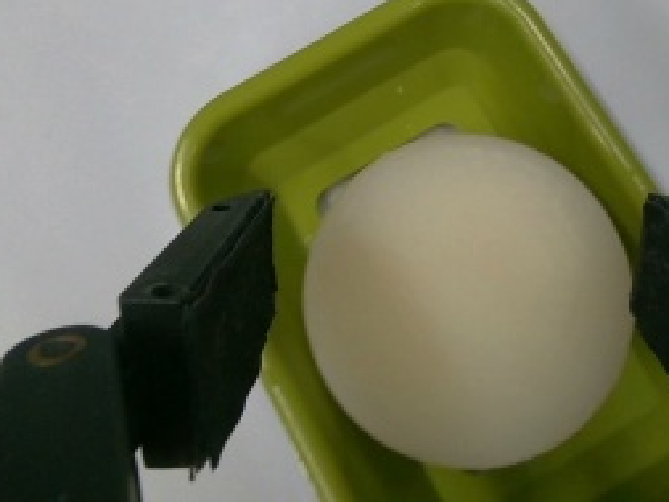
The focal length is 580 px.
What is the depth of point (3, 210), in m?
0.166
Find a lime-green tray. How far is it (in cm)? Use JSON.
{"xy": [395, 67], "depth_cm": 14.5}
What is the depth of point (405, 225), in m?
0.115
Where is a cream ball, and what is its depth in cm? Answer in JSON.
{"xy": [461, 299], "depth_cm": 11.1}
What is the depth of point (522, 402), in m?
0.109
